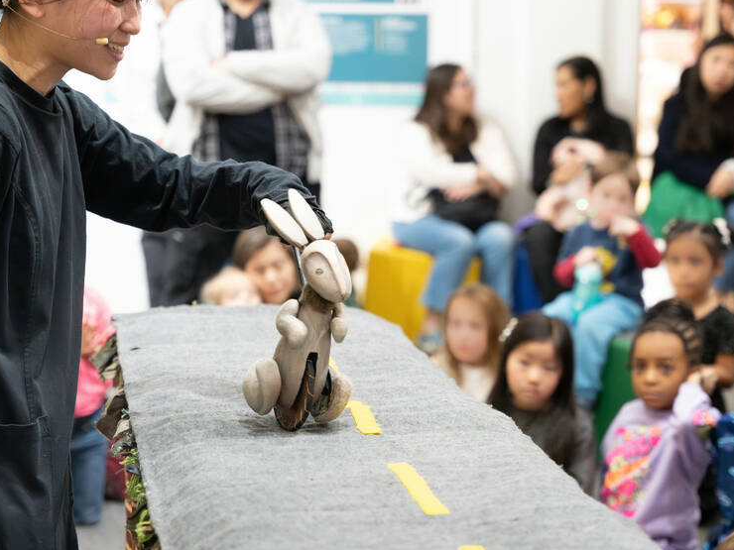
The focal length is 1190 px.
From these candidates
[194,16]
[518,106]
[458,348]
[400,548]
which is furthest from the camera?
[518,106]

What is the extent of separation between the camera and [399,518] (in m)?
1.49

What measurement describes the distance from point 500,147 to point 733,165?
1.06 meters

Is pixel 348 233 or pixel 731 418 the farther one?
pixel 348 233

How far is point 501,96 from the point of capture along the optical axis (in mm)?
5778

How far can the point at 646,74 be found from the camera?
619 cm

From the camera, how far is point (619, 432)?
3490 mm

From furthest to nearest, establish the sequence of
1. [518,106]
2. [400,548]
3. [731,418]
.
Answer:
[518,106], [731,418], [400,548]

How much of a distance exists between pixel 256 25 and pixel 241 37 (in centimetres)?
8

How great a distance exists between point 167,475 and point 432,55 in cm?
454

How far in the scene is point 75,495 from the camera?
12.7 ft

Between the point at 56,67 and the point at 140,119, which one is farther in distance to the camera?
the point at 140,119

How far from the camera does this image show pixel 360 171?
6.13 m

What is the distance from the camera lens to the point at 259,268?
14.0 feet

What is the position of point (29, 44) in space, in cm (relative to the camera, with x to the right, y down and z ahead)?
(-50, -34, 175)

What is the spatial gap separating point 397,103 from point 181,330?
3.74m

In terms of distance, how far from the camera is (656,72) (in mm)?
6165

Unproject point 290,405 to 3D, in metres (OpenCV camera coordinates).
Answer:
(-0.12, 0.21, 1.89)

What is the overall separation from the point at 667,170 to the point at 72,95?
362cm

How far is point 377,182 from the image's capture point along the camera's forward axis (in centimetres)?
614

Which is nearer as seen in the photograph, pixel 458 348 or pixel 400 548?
pixel 400 548

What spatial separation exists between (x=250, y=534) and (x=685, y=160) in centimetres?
397

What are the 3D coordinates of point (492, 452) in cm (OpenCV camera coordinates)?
(18, 26, 174)
